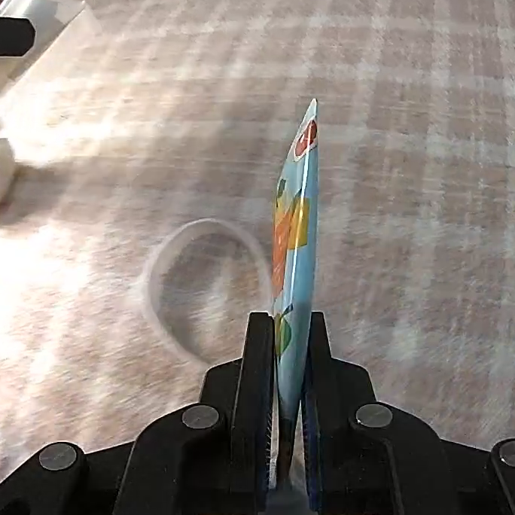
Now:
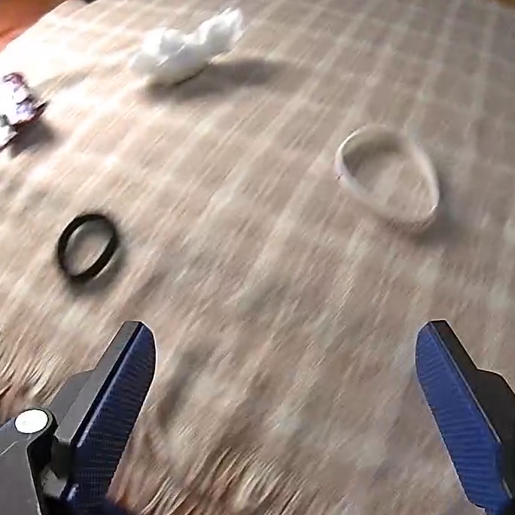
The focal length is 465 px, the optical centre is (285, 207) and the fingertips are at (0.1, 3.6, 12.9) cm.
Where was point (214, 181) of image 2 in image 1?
[37, 339]
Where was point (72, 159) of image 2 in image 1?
out of view
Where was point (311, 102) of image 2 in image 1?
[134, 192]
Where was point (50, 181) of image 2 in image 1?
out of view
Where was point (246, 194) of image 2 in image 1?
[65, 354]
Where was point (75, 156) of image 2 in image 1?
out of view
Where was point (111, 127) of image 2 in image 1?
out of view
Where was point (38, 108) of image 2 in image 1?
out of view
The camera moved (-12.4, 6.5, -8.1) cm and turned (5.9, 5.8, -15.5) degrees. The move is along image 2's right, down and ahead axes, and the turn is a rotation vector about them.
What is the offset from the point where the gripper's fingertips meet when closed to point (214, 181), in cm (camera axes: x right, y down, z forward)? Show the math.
In image 1: (37, 339)
Lens distortion: too large to triangulate
Depth ~ 27.0 cm
Right of the camera = (x - centre x) * depth / focal length = (214 - 285) * 27.0 / 465 = -4.1 cm
Down from the camera = (y - centre y) * depth / focal length = (181 - 207) * 27.0 / 465 = -1.5 cm
Offset = (right, down, depth) - fingertips = (-4.1, -1.5, 27.0) - (0.1, 3.6, 12.9) = (-4.2, -5.1, 14.1) cm
Between the fingers? no
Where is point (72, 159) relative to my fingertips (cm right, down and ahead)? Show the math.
In image 1: out of view, so can't triangulate
Depth ~ 28.1 cm
Right of the camera ~ -13.9 cm
Down from the camera ~ -3.2 cm
Offset = (right, down, depth) - fingertips = (-13.9, -3.2, 28.1) - (0.1, 3.6, 12.9) = (-14.0, -6.8, 15.2) cm
Between the fingers? no
